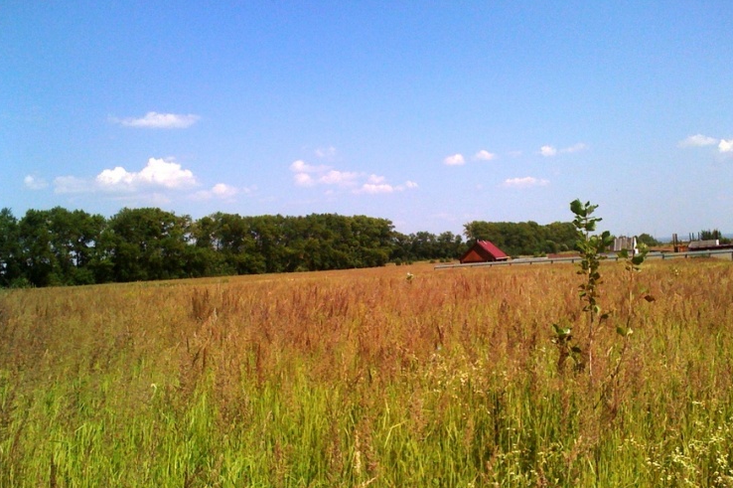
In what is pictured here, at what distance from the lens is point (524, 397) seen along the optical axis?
2.79 m

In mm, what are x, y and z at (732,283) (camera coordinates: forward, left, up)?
(6351, -5127, -558)

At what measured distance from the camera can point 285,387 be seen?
268 cm

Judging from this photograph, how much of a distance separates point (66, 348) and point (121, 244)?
1879 inches

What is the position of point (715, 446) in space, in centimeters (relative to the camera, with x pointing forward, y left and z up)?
(231, -178, -103)

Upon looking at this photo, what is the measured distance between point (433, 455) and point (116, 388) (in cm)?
181

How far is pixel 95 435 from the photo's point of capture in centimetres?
237

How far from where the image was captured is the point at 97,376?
2.97 m

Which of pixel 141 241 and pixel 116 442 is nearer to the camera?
pixel 116 442

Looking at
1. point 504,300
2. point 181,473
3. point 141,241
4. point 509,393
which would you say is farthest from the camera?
point 141,241

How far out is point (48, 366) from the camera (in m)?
2.95

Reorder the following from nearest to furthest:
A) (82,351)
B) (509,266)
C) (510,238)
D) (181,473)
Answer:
(181,473), (82,351), (509,266), (510,238)

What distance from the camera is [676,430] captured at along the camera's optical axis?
2326mm

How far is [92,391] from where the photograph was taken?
2.64 m

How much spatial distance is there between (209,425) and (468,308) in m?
3.57

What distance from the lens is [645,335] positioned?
161 inches

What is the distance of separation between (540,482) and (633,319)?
3.53 metres

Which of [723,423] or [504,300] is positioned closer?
[723,423]

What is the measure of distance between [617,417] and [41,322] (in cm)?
500

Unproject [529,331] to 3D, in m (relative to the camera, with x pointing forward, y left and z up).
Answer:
(3.89, -1.41, -0.75)

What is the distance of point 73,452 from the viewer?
91.5 inches

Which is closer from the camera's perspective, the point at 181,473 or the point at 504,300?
the point at 181,473

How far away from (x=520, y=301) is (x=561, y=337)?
102 inches
